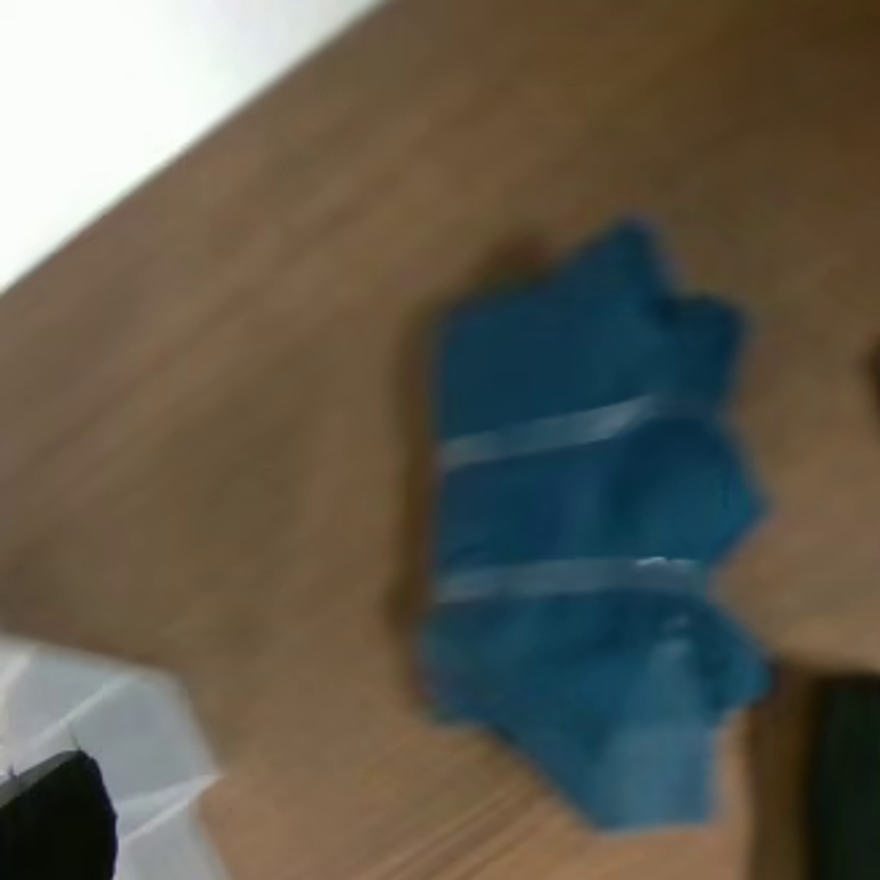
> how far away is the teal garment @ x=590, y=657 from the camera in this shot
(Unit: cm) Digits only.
33.9
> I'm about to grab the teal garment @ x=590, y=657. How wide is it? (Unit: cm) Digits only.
13.1
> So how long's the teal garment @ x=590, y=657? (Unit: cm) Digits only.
22.8
